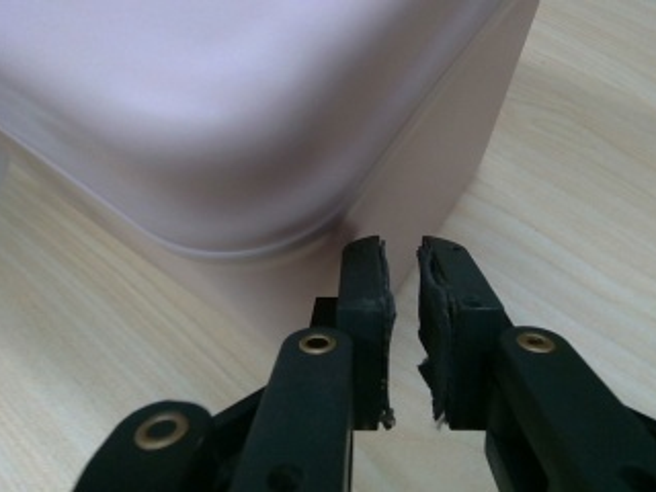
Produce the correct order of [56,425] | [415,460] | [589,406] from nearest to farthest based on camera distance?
1. [589,406]
2. [415,460]
3. [56,425]

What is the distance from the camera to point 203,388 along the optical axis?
195mm

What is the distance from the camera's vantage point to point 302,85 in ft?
0.229

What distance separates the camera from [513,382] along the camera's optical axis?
2.49 inches

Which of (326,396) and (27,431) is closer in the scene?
(326,396)

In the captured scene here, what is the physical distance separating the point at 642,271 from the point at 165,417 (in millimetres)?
217

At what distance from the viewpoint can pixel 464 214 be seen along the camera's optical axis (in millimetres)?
220

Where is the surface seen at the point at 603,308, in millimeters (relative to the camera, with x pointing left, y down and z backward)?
(-125, 28, -192)

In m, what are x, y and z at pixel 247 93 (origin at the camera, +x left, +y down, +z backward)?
(0.012, -0.024, -0.070)

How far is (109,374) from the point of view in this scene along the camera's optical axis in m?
0.202

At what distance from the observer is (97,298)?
0.721ft

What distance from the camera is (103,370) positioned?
204 millimetres

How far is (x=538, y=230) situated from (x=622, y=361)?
0.226 ft

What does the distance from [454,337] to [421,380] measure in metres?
0.121

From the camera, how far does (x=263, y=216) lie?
0.078m

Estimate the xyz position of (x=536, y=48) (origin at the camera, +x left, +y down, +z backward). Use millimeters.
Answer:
(-130, -124, -268)

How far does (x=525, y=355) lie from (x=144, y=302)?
190 millimetres

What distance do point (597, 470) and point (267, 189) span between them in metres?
0.059

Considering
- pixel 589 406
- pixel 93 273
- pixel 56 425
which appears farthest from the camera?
pixel 93 273

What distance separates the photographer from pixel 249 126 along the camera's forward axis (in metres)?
0.069

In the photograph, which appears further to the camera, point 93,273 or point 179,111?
point 93,273

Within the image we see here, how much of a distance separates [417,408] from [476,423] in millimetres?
111

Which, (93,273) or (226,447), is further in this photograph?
(93,273)
